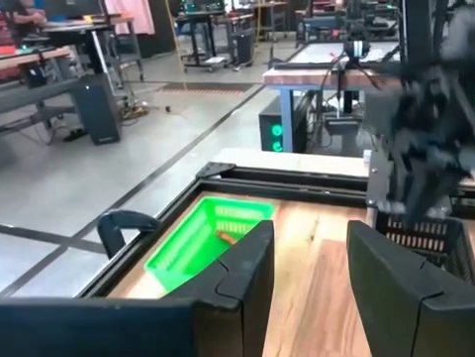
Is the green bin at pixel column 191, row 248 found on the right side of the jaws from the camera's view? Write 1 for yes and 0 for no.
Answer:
0
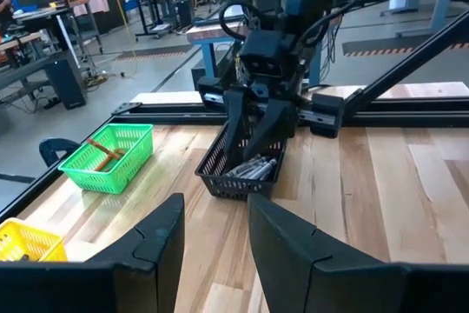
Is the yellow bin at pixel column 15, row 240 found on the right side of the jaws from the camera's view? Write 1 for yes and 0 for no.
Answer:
0
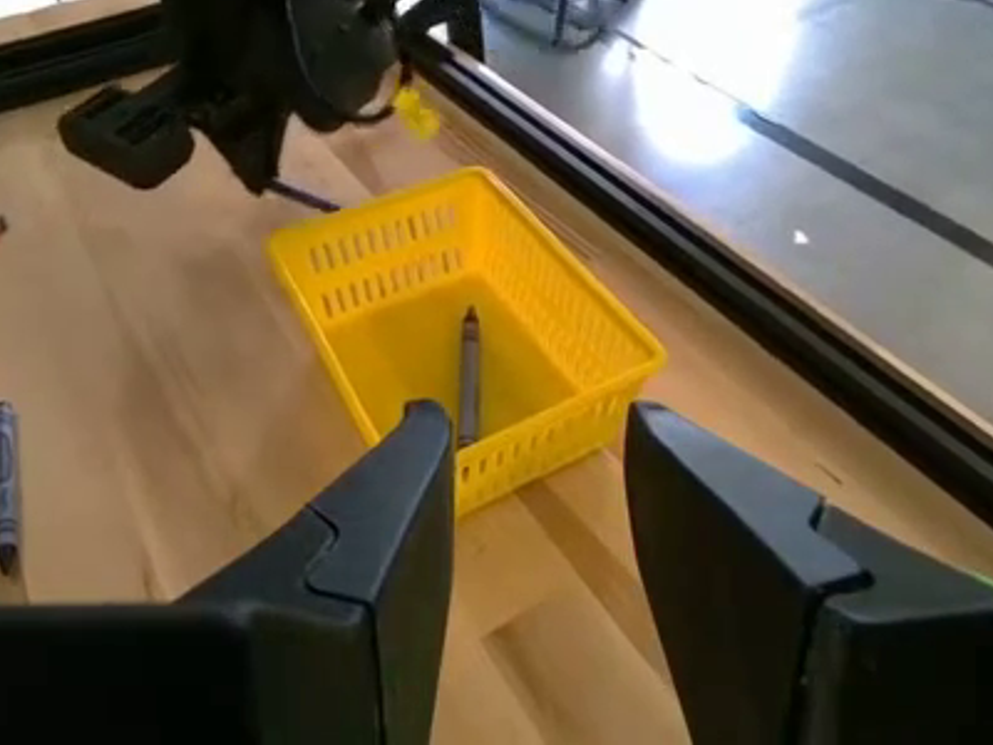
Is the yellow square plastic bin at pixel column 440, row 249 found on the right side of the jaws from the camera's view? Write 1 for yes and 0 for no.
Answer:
0
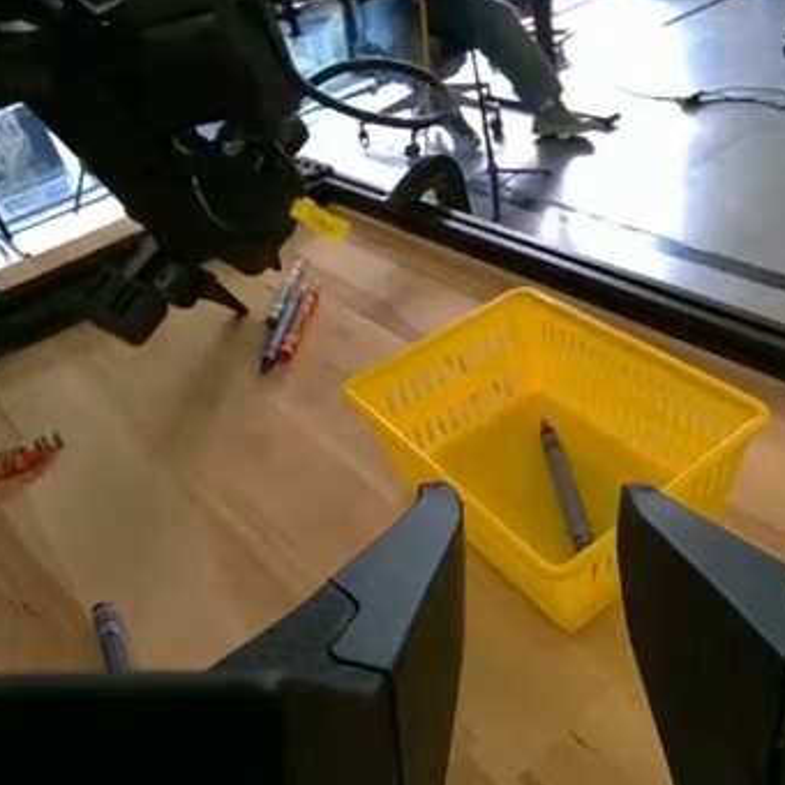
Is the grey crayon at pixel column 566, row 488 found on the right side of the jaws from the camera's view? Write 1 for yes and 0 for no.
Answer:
1
